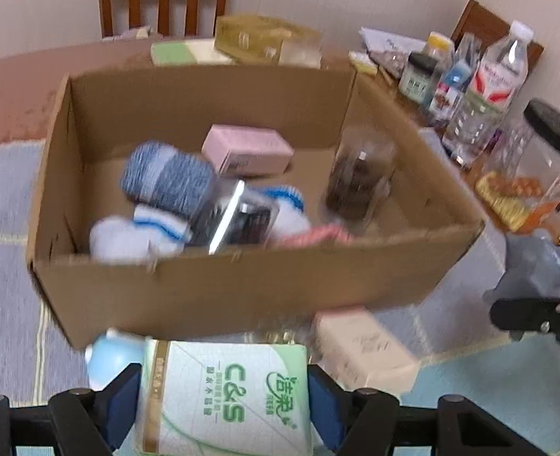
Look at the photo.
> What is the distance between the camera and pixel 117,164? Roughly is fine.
15 inches.
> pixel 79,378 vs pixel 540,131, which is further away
Pixel 540,131.
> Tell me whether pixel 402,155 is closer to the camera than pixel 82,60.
Yes.
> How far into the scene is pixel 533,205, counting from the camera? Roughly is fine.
16 inches.
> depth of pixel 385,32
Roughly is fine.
51 inches.
